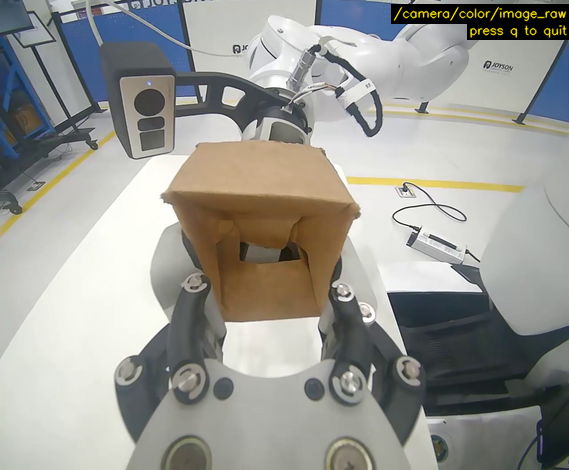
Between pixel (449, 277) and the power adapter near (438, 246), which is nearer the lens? Pixel (449, 277).
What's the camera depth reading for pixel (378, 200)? Approximately 1.49 m.
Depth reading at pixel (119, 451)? Approximately 0.22 m.
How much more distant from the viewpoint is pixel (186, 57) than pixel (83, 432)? Approximately 2.17 m.
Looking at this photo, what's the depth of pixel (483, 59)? Approximately 2.17 m.
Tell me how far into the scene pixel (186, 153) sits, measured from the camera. Approximately 1.93 m.
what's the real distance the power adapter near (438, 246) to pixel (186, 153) Approximately 2.05 m.
